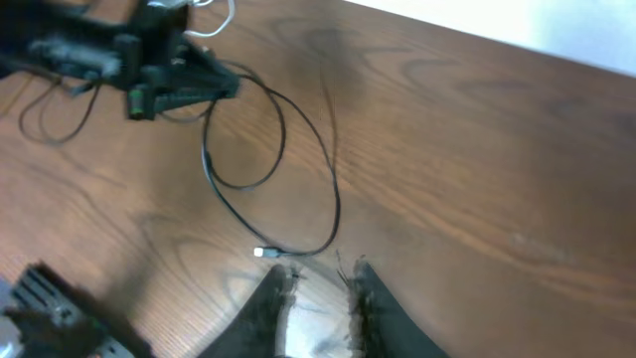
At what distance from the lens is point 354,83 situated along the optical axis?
0.586 meters

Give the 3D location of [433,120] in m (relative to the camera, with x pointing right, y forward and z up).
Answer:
(0.198, 0.535, 0.094)

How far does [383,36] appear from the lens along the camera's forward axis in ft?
1.978

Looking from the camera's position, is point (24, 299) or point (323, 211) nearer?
point (323, 211)

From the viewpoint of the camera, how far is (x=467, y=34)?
0.567 m

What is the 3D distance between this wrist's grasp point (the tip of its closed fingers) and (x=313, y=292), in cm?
42.4

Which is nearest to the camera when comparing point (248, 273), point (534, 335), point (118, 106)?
point (534, 335)

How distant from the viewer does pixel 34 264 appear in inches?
24.37

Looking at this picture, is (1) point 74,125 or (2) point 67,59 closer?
(2) point 67,59

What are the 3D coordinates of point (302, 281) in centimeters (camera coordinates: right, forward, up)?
(-1.9, 50.3, -16.3)

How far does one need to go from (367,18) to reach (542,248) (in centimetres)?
49.3

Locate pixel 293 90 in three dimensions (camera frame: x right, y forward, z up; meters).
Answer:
(-0.040, 0.608, 0.163)

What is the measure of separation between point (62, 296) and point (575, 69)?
36.90 inches

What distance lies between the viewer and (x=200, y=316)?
0.520 meters

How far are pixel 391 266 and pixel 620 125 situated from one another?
39.7 cm

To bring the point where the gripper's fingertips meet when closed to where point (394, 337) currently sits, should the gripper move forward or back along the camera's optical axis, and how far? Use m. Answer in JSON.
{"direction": "back", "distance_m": 0.038}

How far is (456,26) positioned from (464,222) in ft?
1.146

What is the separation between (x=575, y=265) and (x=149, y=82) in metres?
0.560

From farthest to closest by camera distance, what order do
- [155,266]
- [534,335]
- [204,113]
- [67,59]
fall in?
[204,113] > [155,266] > [534,335] > [67,59]

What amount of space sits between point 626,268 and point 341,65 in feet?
1.710

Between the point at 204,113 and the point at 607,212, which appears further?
the point at 204,113

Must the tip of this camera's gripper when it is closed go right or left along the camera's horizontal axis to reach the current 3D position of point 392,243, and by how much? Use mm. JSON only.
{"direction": "right", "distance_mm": 118}

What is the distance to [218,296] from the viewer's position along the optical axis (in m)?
0.524

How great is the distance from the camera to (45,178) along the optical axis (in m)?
0.677

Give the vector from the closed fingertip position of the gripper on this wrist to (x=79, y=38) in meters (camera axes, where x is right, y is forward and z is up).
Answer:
(-0.192, 0.166, 0.149)

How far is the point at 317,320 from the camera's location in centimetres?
48.1

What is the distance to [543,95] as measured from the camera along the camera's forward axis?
509 millimetres
